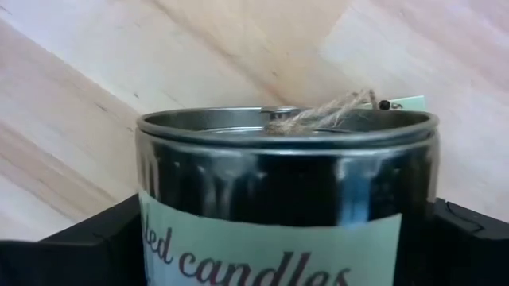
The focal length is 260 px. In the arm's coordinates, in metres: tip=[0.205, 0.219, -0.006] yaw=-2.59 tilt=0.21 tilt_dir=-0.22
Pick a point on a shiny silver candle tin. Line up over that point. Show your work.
Shiny silver candle tin: at (287, 198)
Going straight down, the gripper lands at: (278, 187)
Offset right in the image ≈ 0.005 m
Offset up in the image ≈ 0.021 m (measured in the arm's xy plane; from this camera angle, the point appears below the landing spot)
Image right, in the arm's axes = (cos(yaw), sin(yaw)) = (cos(-2.59), sin(-2.59)) = (-0.852, -0.524)
Image up, in the arm's axes = (-sin(yaw), cos(yaw)) = (0.524, -0.852)
Move = offset right × image right + offset up × image up = 0.005 × (-0.852, -0.524) + 0.021 × (0.524, -0.852) = (0.007, -0.021) m
Goal = tip + move = (0.205, 0.219) + (0.007, -0.021) = (0.212, 0.198) m
Distance to move = √(0.007² + (-0.021)²) = 0.022 m
Lined up before moving (within 0.02 m)? 0.022 ≥ 0.02, so no
